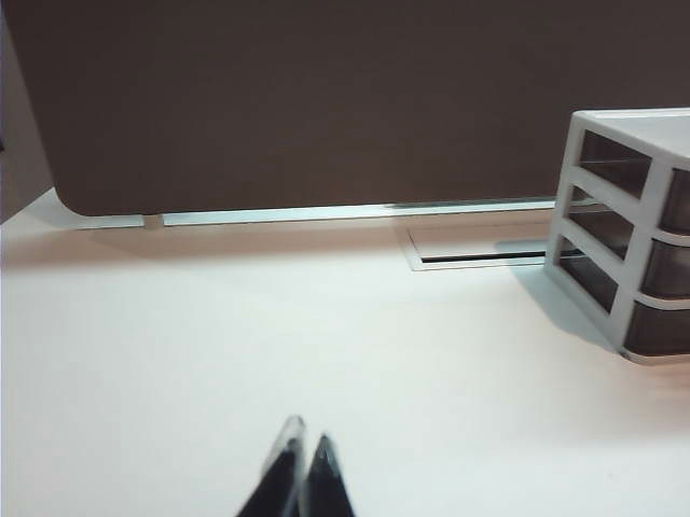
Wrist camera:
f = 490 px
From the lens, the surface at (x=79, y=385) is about 356 mm away.
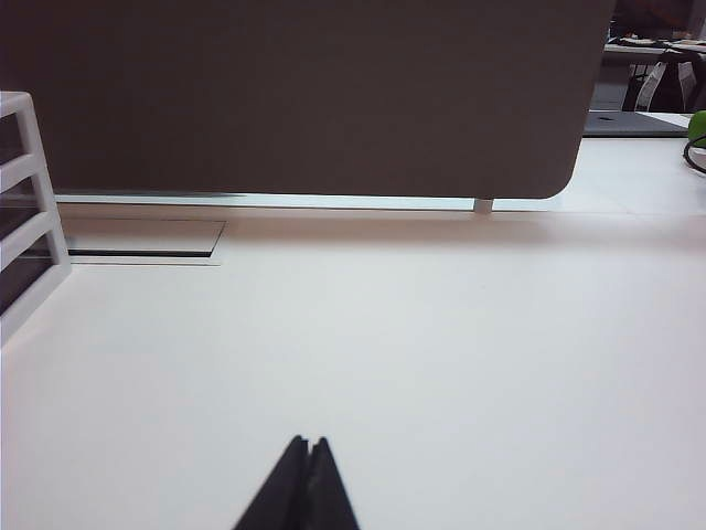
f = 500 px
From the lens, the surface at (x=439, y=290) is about 464 mm away.
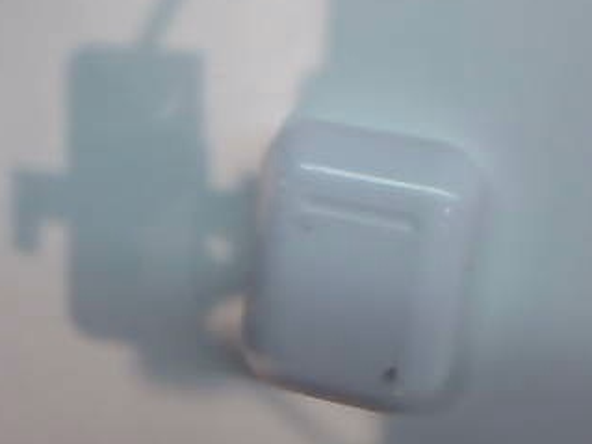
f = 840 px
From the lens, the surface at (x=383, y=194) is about 158 mm away.
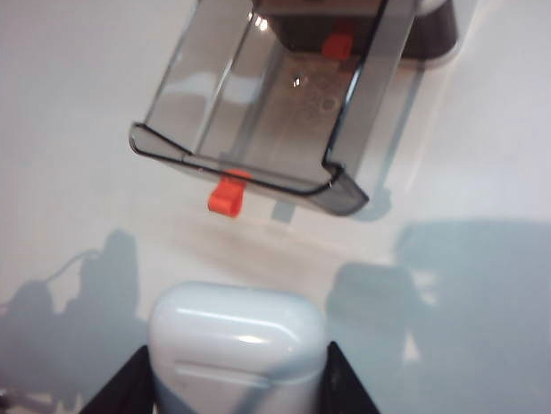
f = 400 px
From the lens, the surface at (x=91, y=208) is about 373 mm away.
